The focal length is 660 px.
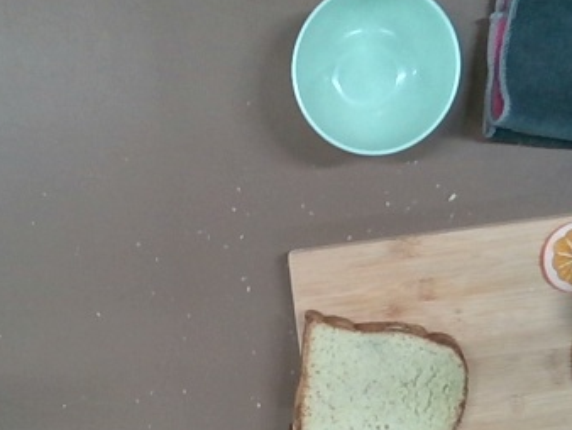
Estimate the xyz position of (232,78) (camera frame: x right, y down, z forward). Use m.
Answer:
(-0.043, -0.107, 0.535)

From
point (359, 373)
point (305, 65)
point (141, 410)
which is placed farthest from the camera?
point (141, 410)

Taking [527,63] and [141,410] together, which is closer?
[527,63]

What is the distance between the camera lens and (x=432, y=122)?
0.489m

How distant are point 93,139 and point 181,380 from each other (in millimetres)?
218

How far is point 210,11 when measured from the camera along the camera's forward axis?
528mm

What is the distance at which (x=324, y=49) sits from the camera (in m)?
0.507

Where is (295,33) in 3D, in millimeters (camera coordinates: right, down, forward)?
(7, -142, 532)

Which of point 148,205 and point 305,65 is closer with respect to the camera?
point 305,65

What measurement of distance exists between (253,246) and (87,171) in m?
0.150

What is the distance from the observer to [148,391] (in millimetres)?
565

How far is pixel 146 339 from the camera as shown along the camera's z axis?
0.559m

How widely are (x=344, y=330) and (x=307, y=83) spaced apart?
19.5 centimetres

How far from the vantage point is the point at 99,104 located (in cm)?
53.5

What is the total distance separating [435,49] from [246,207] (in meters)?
0.189

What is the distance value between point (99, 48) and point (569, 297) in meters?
0.432

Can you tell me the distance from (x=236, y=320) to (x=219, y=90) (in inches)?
7.54

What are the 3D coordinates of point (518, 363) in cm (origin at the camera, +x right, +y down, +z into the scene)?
(19.8, 12.6, 55.2)

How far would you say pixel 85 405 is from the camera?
56.5cm

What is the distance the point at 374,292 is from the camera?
54.3cm

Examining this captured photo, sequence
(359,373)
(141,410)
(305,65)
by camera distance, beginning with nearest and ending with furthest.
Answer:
1. (305,65)
2. (359,373)
3. (141,410)

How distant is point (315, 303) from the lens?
1.785 feet

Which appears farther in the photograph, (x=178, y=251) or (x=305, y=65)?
(x=178, y=251)
